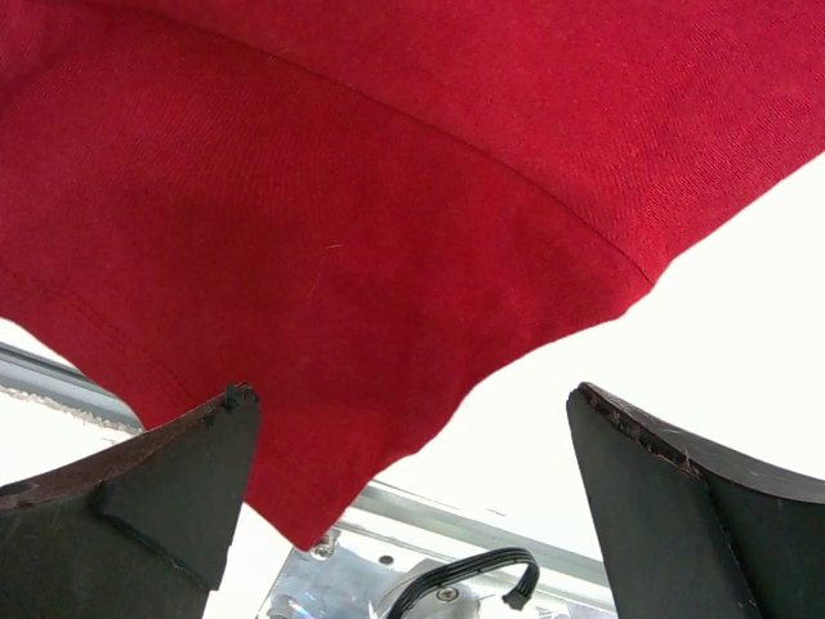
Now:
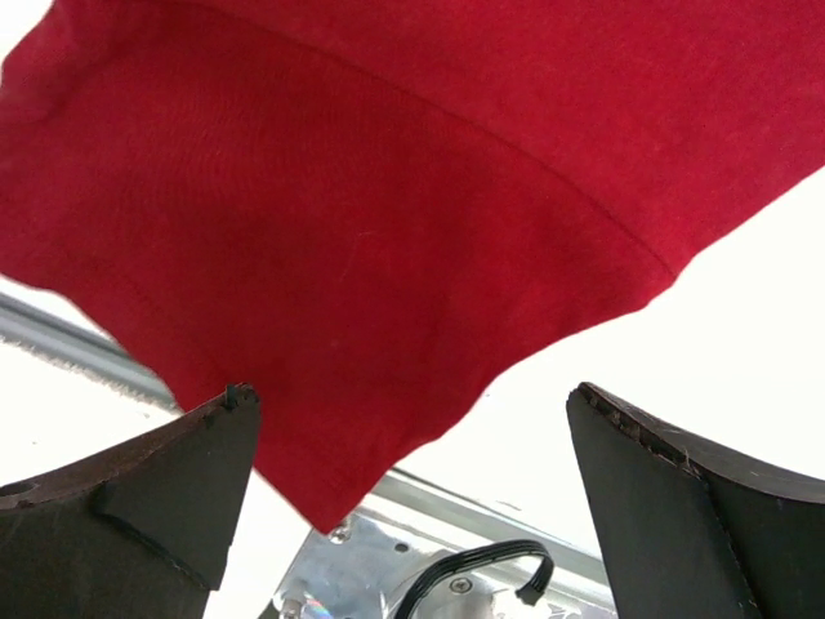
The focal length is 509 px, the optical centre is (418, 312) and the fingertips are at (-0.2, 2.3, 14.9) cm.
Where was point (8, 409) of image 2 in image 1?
out of view
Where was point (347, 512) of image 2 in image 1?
[328, 527]
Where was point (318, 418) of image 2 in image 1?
[293, 435]
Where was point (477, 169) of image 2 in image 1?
[448, 177]
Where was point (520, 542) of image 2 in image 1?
[505, 551]
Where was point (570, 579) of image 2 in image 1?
[557, 580]
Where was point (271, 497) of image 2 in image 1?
[250, 513]
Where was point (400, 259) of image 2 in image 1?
[371, 271]
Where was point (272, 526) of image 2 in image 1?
[253, 546]
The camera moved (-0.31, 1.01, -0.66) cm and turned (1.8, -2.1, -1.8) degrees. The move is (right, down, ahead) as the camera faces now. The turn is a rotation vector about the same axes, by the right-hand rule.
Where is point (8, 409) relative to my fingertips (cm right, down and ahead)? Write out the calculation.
In image 1: out of view, so can't triangulate
Depth ≈ 20.7 cm
Right of the camera ≈ -16.9 cm
Down from the camera ≈ 4.0 cm
From the fingertips = (right, down, depth) − fingertips = (-16.9, 4.0, 20.7) − (-0.2, 2.3, 14.9) = (-16.7, 1.7, 5.8) cm
Would closing now pinch that exact spot? no
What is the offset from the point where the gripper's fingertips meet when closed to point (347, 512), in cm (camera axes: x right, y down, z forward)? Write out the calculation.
In image 1: (328, 527)
Lens distortion: small
With the camera's turn undone = (328, 527) rotated by (-1.8, 2.1, 1.8) degrees = (339, 542)
Shift in y = 542 − 512 = 30 px
Pixels from centre = 542 − 312 = 230 px
Depth = (focal length × move down − pixels from centre × move ahead) / shift = (509 × 1.01 − 230 × (-0.66)) / 30 = (514.09 − (-151.8)) / 30 = 665.89 / 30 = 22.2 cm
Right of the camera = (x − centre x) × depth / focal length = (347 − 418) × 22.2 / 509 = -3.1 cm
Down from the camera = (y − centre y) × depth / focal length = (512 − 312) × 22.2 / 509 = 8.7 cm
From the fingertips = (right, down, depth) − fingertips = (-3.1, 8.7, 22.2) − (-0.2, 2.3, 14.9) = (-2.9, 6.4, 7.3) cm
Would closing now pinch that exact spot? no
